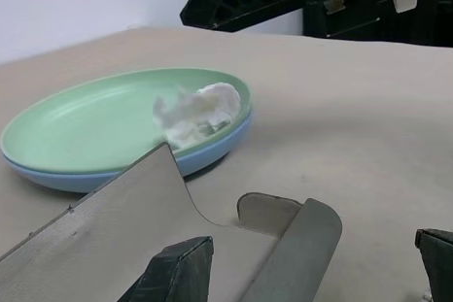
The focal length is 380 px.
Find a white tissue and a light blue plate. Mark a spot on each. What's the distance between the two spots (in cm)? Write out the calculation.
White tissue: at (202, 112), depth ≈ 27.8 cm
Light blue plate: at (191, 162), depth ≈ 25.5 cm
Offset in the image plane ≈ 4.0 cm
Depth offset = 27.8 - 25.5 = 2.3 cm
Distance = √(offset in the image plane² + depth offset²) = √(4.0² + 2.3²) = 4.6 cm
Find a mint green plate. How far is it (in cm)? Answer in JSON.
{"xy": [94, 126], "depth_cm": 33.4}
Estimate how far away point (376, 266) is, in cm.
18.9
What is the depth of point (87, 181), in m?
0.23
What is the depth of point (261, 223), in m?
0.21
